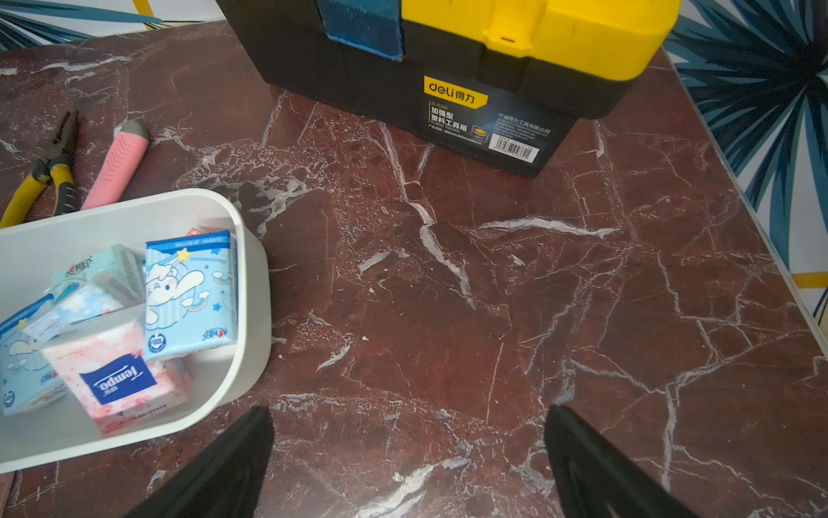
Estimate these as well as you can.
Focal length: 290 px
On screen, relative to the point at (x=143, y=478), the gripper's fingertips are higher.
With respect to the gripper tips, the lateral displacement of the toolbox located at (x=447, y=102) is 0.033 metres to the right.
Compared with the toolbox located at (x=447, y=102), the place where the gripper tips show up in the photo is lower.
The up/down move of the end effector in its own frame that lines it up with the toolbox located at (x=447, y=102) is 0.085 metres up.
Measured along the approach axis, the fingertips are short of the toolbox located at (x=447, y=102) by 0.214 metres.
